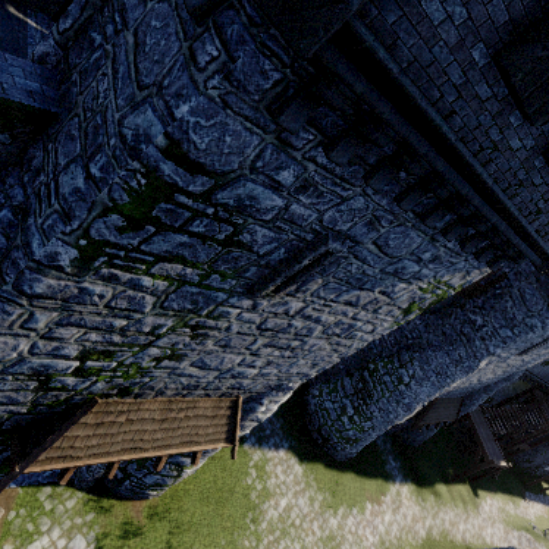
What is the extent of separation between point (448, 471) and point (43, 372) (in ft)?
102

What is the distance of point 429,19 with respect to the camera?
384 centimetres

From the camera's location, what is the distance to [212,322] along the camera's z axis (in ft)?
30.0

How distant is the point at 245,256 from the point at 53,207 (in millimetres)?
2743

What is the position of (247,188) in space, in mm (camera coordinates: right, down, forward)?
(-330, -1132, 6006)

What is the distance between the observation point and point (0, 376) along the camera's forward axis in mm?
8477

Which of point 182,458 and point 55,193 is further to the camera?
point 182,458

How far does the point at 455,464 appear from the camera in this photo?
3456cm

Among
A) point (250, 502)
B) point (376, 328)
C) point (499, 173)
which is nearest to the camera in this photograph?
point (499, 173)

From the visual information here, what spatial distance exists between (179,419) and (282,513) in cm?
1079

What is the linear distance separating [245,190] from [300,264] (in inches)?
85.8

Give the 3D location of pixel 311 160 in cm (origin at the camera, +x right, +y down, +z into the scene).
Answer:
(49, -148, 587)

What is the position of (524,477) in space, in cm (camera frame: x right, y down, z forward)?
(2284, 1811, 4351)

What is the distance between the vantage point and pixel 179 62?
4.87 meters

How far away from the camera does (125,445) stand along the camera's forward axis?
11.6 meters

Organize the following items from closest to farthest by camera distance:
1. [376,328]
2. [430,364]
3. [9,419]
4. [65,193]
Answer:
[65,193]
[9,419]
[376,328]
[430,364]

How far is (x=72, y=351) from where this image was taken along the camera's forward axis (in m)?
8.47

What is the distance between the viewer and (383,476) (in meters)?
27.6

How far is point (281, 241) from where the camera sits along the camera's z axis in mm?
7365

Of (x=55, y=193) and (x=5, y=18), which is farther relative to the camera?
(x=5, y=18)

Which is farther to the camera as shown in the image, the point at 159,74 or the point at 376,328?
the point at 376,328

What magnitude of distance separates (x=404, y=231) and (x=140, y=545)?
1331 cm

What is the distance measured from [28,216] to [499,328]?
65.4 ft
